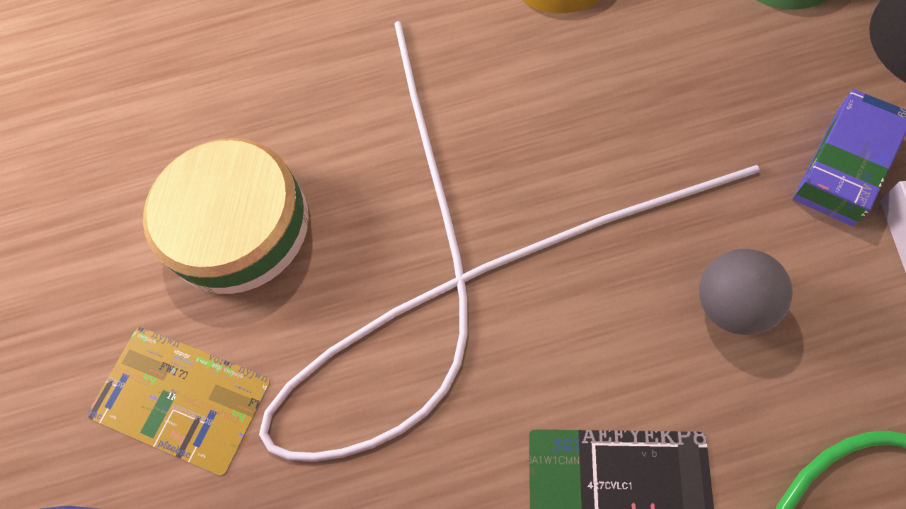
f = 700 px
Prompt: what is distance of the box at (853, 158) to the camera
Answer in a sentence.
Response: I'd say 371 mm.

Prompt: I want to know how far the ball at (745, 292) is from the camera. Tell me briefly.
Response: Roughly 329 mm from the viewpoint.

Prompt: Distance between the box at (853, 158) and the can at (226, 216) please
Tell me briefly.
Response: Around 333 mm.

Prompt: Which one is more distant from the lens: the point at (272, 221) or the point at (210, 19)? Answer in a sentence.
Response: I think the point at (210, 19).

Prompt: How far away from the viewer does the can at (226, 216) sit? Answer in a sentence.
Response: The can at (226, 216) sits about 377 mm away.

Prompt: please estimate depth for the point at (156, 226)
Tell me briefly.
Response: About 378 mm from the camera.

